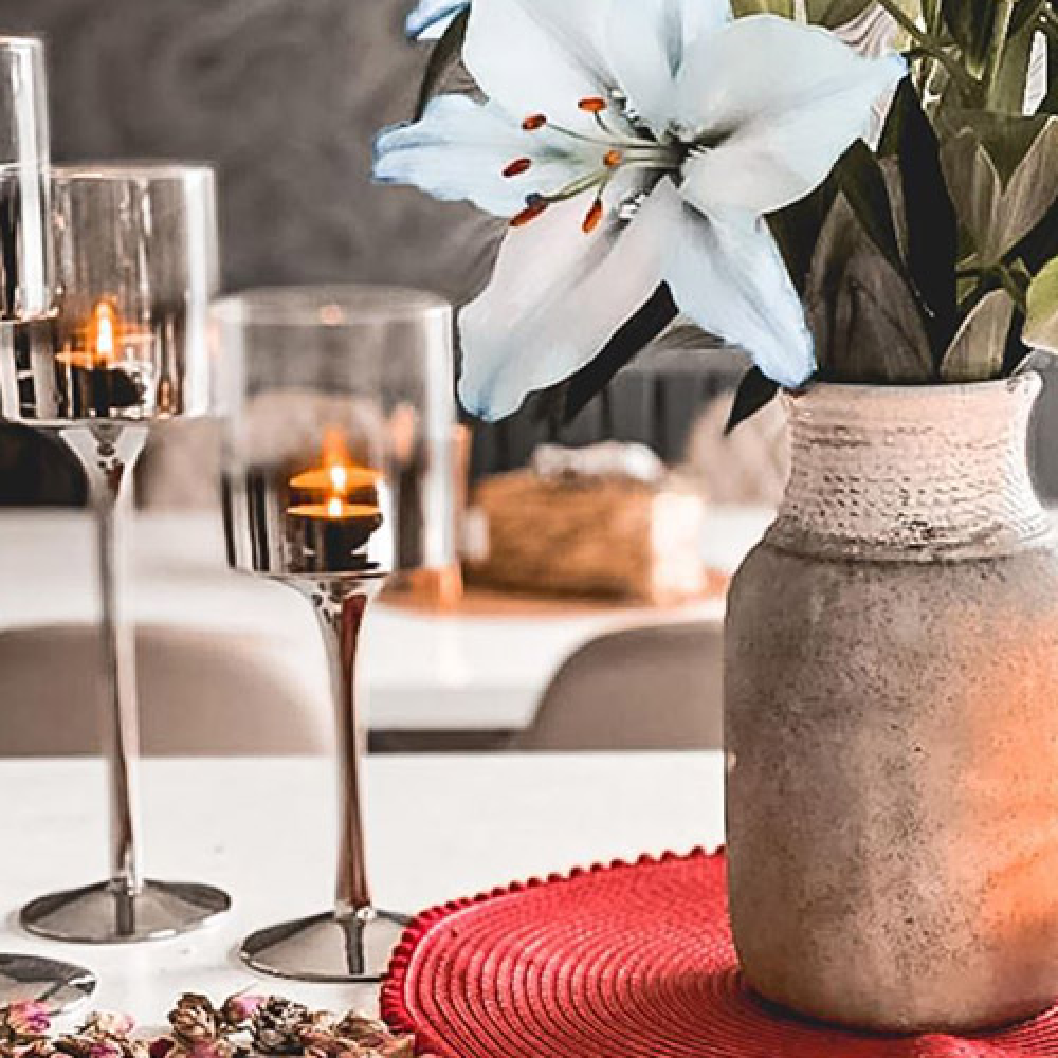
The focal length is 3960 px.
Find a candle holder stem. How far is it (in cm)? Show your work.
Pixel: (123, 885)
Edges: (106, 424), (128, 940)
Span in the image = sqrt((128 - 106)^2 + (940 - 424)^2) = 516 px
True span ≈ 20.4 cm
Depth = focal length * true span / span in the image = 3960 * 20.4 / 516 = 156.6 cm
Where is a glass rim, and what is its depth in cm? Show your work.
Pixel: (329, 305)
Edges: (210, 307), (451, 303)
Span in the image = sqrt((451 - 210)^2 + (307 - 303)^2) = 241 px
True span ≈ 9.0 cm
Depth = focal length * true span / span in the image = 3960 * 9.0 / 241 = 147.9 cm
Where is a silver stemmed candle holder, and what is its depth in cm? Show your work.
Pixel: (335, 523)
Edges: (335, 288), (335, 980)
Span in the image = 980 - 288 = 692 px
True span ≈ 25.3 cm
Depth = focal length * true span / span in the image = 3960 * 25.3 / 692 = 144.8 cm
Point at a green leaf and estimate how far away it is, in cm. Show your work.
Pixel: (925, 212)
Edges: (904, 79), (942, 354)
Span in the image = sqrt((942 - 904)^2 + (354 - 79)^2) = 278 px
True span ≈ 8.9 cm
Depth = focal length * true span / span in the image = 3960 * 8.9 / 278 = 126.8 cm
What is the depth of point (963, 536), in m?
1.34
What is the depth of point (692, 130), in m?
1.24
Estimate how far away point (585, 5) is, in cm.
124.6
